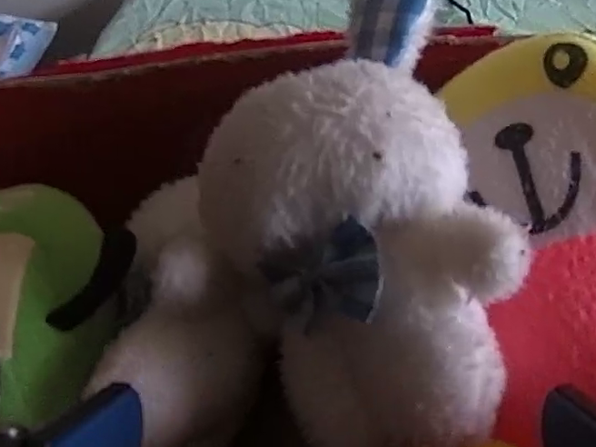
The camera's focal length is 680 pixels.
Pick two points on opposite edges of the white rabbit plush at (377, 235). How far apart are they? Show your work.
True size: about 7.0 cm
Edge pixels: (242, 291), (467, 199)
Size in pixels = sqrt((467 - 242)^2 + (291 - 199)^2) = 243 px
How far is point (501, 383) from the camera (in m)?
0.180
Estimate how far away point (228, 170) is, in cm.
18.0
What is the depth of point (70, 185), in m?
0.292
